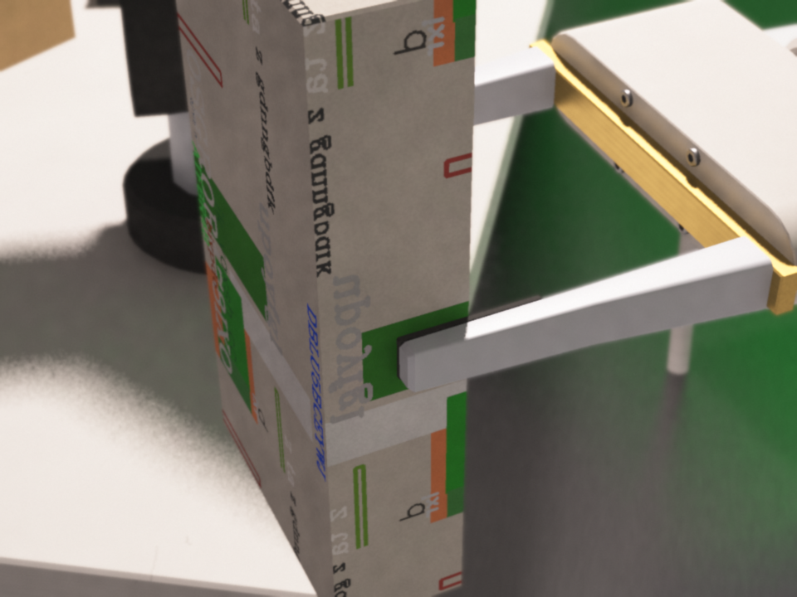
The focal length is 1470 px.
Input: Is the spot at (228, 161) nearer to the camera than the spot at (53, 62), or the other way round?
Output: spot at (228, 161)
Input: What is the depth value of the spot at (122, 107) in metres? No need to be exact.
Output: 1.04
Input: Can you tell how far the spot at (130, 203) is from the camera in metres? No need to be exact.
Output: 0.85
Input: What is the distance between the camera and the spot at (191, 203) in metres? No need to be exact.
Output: 0.84
